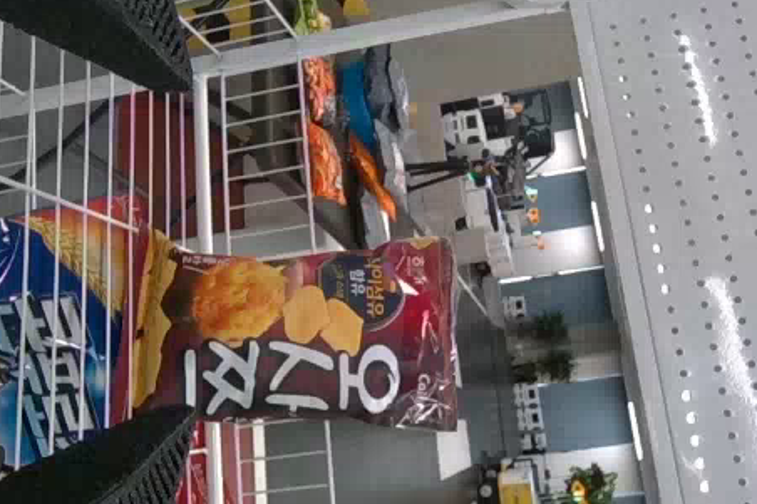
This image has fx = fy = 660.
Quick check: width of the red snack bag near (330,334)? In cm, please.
11.3
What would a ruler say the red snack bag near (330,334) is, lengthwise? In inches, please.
8.5
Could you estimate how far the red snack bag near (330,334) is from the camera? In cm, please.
48.3
